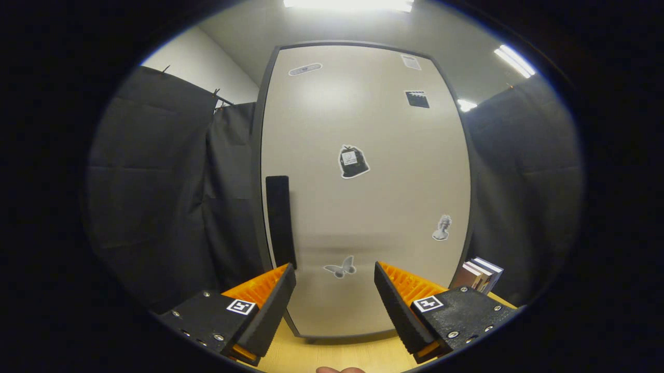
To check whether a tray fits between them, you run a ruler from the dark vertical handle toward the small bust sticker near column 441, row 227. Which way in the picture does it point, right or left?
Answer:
Right.
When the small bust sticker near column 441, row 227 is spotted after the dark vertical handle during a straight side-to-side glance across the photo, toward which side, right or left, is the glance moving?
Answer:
Right.
